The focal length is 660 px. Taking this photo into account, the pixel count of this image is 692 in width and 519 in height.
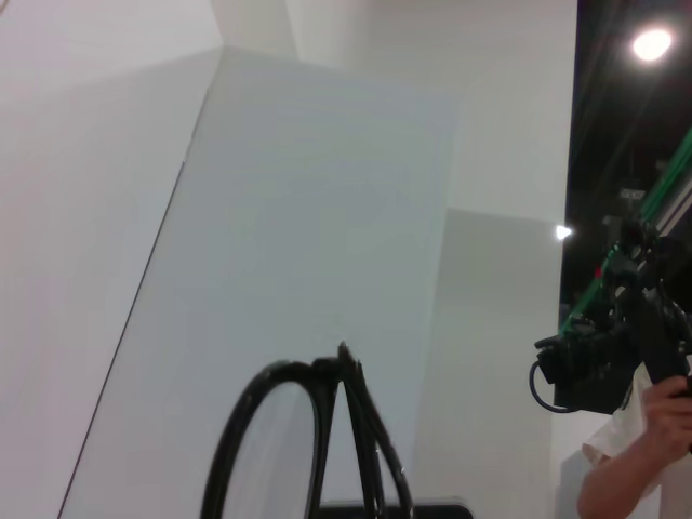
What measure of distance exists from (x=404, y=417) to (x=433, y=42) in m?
1.738

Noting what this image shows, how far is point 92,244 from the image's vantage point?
75.1cm

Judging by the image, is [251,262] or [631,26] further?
[631,26]

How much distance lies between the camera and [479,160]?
209.2 cm

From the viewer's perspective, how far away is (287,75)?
1019mm

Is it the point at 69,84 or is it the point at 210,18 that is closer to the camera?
the point at 69,84

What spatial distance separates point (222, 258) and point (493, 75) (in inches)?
63.27

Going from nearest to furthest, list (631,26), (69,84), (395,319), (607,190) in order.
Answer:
1. (69,84)
2. (395,319)
3. (631,26)
4. (607,190)

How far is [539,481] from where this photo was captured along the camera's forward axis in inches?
68.11

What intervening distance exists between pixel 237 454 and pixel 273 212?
0.335 meters

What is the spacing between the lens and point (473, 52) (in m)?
2.256

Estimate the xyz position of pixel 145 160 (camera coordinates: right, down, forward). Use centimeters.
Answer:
(-24.4, -12.9, 83.6)

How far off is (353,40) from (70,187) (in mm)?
1593

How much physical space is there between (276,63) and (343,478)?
0.621 m

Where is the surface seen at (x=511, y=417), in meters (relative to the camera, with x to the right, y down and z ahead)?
(0.467, 0.420, 1.789)

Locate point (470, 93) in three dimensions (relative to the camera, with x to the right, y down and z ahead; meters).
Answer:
(0.437, -0.561, 2.193)

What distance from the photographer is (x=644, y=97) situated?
13.415ft

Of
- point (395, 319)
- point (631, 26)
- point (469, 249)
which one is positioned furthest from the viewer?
point (631, 26)

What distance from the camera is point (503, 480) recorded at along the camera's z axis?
5.708ft

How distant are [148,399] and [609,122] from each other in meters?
4.266

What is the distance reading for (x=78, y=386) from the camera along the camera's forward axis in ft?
2.542

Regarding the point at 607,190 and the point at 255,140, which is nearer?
the point at 255,140

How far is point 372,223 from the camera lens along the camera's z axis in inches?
36.92
